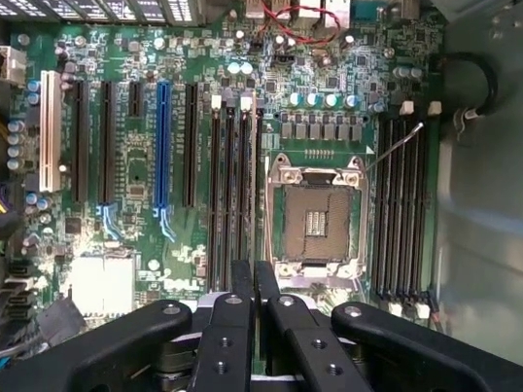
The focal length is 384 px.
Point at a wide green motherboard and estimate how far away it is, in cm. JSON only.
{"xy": [127, 134], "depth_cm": 28.1}
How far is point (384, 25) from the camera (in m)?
0.281
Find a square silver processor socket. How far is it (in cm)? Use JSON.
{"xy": [318, 217], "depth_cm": 28.5}
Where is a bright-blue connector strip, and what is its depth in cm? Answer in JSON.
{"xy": [162, 149], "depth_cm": 27.8}
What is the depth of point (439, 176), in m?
0.286
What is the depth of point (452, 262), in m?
0.272
